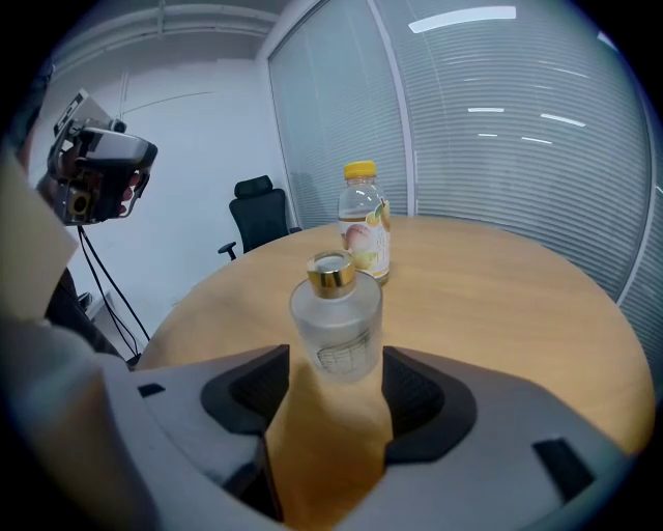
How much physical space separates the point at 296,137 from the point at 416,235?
1.195 m

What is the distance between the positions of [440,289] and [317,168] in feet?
3.682

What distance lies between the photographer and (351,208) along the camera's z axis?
184mm

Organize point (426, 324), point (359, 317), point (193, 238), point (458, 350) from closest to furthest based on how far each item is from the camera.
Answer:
point (359, 317)
point (458, 350)
point (426, 324)
point (193, 238)

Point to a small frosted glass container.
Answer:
[336, 322]

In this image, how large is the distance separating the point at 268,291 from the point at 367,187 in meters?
0.230

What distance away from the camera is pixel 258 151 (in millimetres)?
1228

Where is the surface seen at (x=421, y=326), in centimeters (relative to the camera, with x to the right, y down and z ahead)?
(9.9, 6.7, 15.4)

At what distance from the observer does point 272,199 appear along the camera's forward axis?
131.5cm

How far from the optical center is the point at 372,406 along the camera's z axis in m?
0.095

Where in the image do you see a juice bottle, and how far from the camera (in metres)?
(366, 223), 0.182 metres

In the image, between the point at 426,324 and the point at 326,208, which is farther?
the point at 326,208

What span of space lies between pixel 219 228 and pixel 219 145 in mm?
771

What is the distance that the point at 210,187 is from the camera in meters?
1.087

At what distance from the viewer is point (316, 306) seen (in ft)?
0.307

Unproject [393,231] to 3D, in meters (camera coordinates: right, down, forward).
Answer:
(0.197, -0.113, 0.481)

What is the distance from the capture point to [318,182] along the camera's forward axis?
41.58 inches

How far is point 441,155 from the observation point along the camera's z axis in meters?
0.483

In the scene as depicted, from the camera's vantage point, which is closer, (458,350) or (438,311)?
(458,350)
